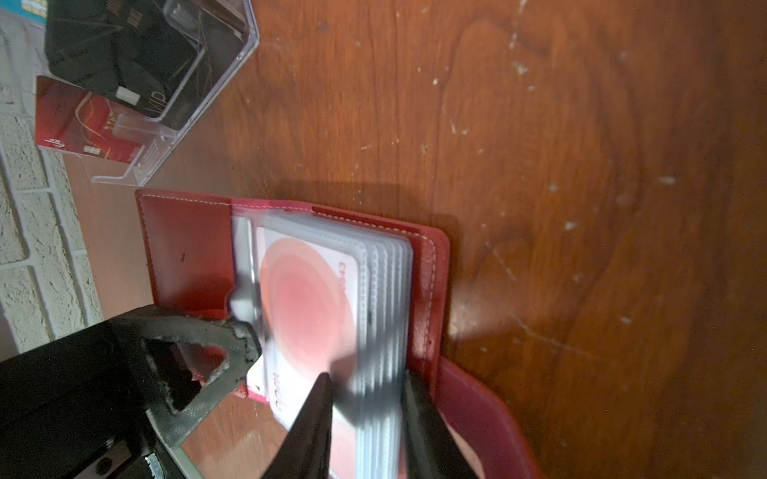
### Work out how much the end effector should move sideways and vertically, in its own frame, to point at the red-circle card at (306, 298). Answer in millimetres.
Left 20 mm, up 26 mm.

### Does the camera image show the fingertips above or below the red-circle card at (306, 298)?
Below.

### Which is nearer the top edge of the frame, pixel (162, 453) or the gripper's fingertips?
The gripper's fingertips.

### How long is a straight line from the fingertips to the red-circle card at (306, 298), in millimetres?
36 mm.

